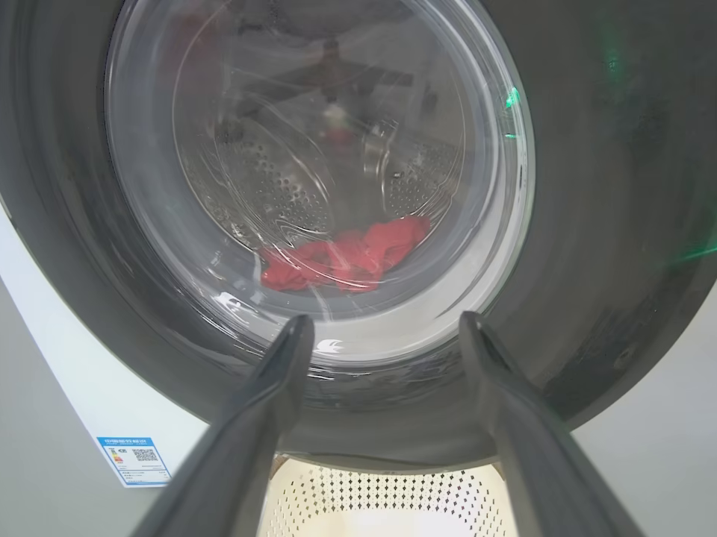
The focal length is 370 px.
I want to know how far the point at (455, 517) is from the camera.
18.8 in.
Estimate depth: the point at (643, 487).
19.7 in.
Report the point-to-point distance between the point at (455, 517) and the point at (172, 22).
24.2 in.
